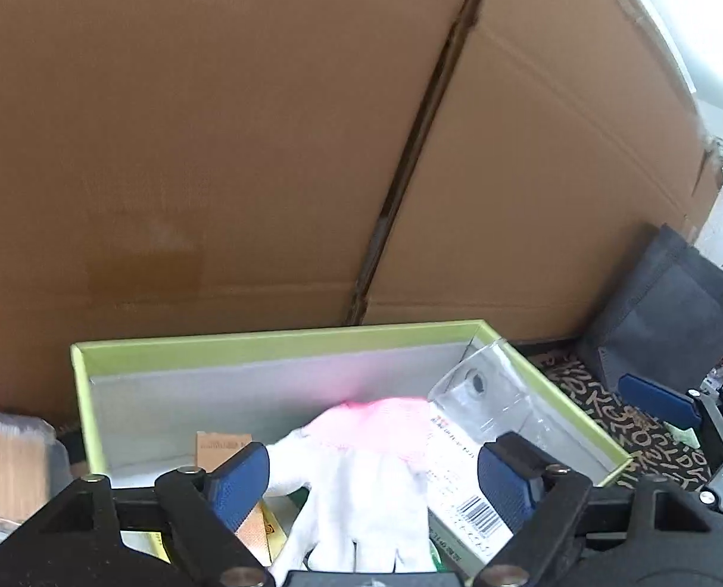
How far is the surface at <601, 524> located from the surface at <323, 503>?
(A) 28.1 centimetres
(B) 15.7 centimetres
B
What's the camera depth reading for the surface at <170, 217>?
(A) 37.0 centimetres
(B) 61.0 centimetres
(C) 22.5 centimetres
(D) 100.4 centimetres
C
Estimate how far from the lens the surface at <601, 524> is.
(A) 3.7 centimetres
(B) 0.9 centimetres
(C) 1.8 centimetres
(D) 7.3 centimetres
D
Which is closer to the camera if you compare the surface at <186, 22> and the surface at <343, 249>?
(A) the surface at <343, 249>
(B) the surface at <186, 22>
B
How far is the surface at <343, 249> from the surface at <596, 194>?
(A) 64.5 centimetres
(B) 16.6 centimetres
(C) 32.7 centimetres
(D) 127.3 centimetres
C
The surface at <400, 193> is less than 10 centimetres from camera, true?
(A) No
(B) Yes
A
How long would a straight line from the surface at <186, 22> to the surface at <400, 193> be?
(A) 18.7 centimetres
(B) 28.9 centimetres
A
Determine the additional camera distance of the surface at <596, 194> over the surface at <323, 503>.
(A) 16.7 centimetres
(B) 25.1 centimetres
B
